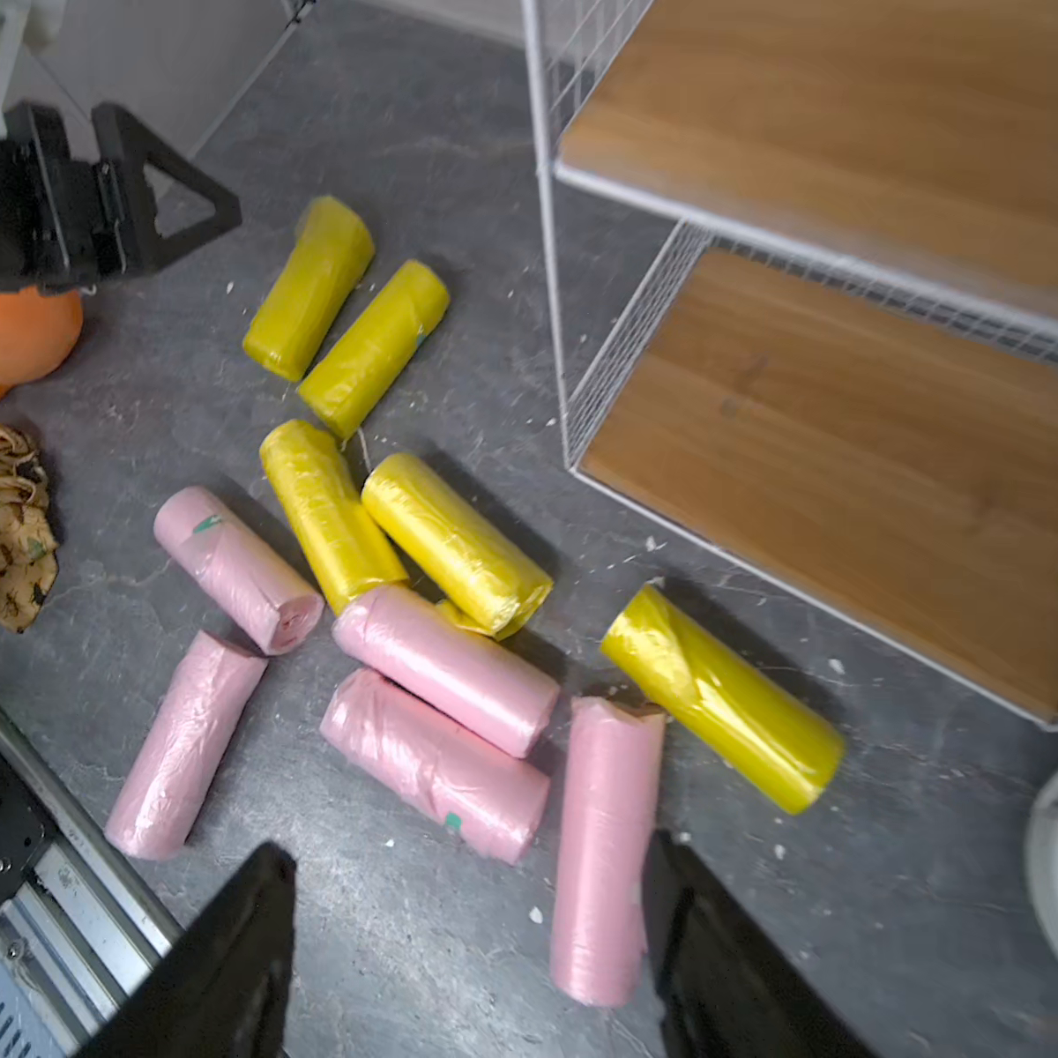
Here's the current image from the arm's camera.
Prompt: Teleop here, how wide is the lone yellow roll at (720, 703) so I can set the jaws?
A: 2.5 centimeters B: 4.6 centimeters C: 8.4 centimeters D: 1.4 centimeters
Response: B

Prompt: Let me know the depth of the pink roll at (607, 841).
A: 31.6 centimeters B: 62.9 centimeters C: 125.2 centimeters
Response: A

